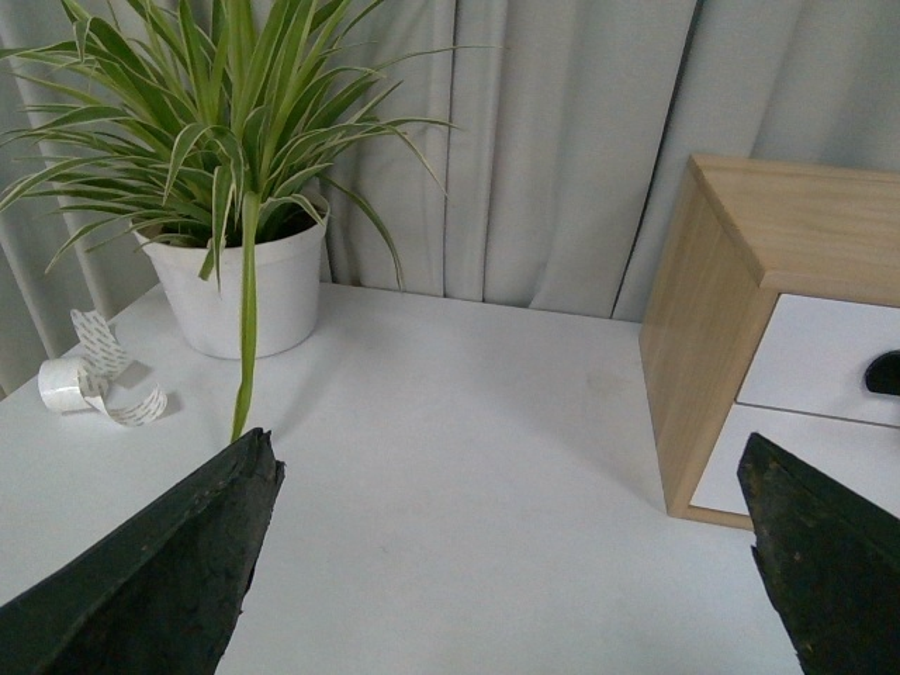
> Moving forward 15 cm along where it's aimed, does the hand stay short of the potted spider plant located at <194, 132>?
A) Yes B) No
A
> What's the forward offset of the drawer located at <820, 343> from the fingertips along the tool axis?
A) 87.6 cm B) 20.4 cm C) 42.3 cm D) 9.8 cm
B
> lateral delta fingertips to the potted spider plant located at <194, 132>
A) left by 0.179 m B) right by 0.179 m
A
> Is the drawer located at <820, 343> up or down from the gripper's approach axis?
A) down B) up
A
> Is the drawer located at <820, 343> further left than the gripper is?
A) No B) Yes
A
